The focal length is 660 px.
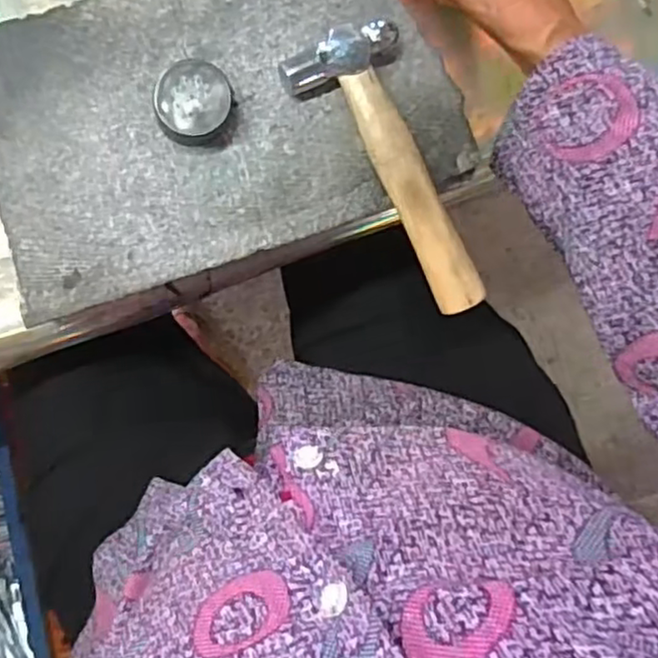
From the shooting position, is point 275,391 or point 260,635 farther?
point 275,391

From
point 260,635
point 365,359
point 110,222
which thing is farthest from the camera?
point 365,359

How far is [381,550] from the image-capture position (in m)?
0.28

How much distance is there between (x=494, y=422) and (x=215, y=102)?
0.816ft

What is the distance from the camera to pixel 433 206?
33.9cm

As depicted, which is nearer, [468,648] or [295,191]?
[468,648]

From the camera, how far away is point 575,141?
34.0cm

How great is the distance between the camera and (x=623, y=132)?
328 mm

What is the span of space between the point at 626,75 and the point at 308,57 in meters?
0.15

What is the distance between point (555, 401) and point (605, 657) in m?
0.31

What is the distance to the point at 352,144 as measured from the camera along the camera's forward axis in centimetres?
34.4

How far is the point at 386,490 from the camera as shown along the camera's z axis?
31.7 cm

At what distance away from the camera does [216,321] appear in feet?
3.07

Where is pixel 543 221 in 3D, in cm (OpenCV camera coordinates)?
(11.4, -6.0, 37.9)

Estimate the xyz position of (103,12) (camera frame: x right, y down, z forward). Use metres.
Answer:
(-0.115, -0.162, 0.313)

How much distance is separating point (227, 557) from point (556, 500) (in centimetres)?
14.2

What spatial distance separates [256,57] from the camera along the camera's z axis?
0.33m

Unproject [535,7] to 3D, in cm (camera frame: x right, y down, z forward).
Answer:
(10.2, -16.4, 34.1)

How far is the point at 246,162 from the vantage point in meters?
0.33

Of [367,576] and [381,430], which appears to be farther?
[381,430]

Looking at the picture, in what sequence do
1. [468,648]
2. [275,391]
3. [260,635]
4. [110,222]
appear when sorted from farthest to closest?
[275,391], [110,222], [260,635], [468,648]

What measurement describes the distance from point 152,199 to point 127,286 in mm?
46

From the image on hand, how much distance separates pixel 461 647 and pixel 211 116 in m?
0.24
